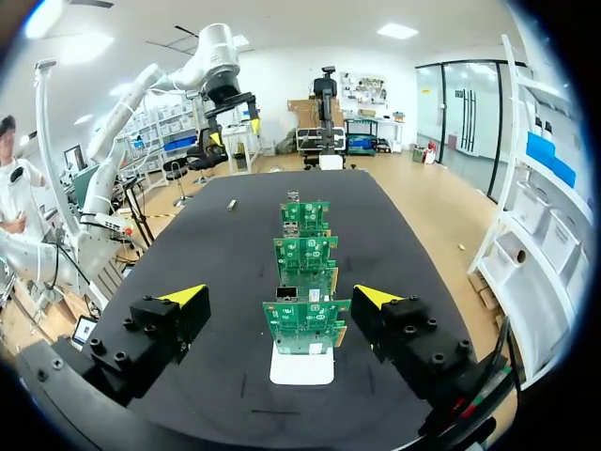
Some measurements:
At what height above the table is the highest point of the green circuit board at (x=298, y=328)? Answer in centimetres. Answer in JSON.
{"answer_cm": 13.9}

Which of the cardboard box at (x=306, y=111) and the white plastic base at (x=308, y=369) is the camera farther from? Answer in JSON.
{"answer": "cardboard box"}

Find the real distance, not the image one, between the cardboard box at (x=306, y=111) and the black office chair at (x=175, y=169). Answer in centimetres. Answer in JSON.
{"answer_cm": 257.5}

